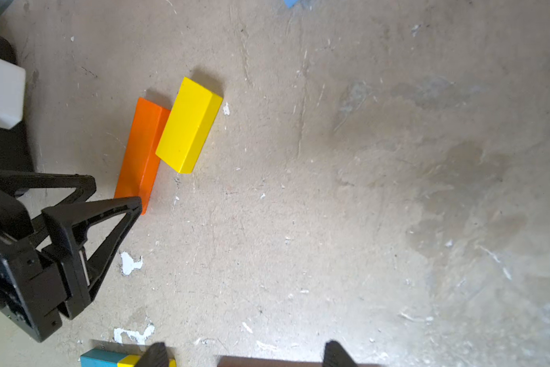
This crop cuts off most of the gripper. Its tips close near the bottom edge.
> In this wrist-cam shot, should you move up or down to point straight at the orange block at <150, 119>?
up
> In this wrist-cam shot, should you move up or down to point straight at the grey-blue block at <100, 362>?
down
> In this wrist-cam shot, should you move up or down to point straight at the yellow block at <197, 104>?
up
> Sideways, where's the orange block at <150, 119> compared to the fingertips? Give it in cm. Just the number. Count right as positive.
-7.6
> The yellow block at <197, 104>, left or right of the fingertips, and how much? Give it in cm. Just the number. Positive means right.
-3.3
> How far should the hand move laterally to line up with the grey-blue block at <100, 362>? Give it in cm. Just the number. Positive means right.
-14.0
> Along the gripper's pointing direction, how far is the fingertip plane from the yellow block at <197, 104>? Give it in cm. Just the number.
14.0
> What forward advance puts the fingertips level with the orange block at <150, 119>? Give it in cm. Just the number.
15.9
